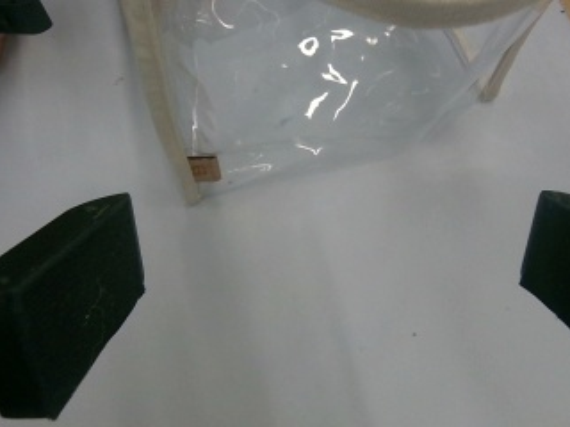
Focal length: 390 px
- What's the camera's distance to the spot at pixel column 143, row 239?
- I'd estimate 28.3cm.
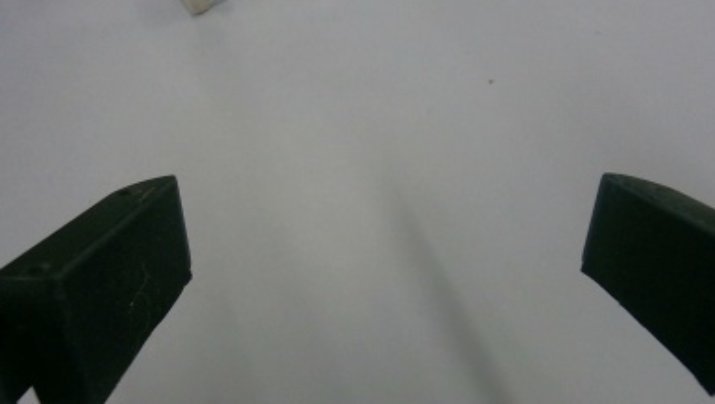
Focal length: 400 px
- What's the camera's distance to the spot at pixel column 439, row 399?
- I'd estimate 16.4cm.
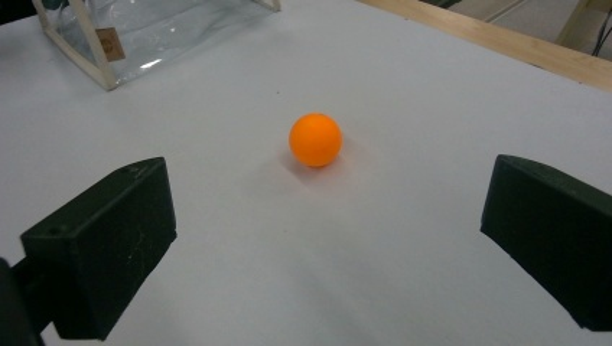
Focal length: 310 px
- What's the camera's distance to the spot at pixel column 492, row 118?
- I'd estimate 27.6cm.
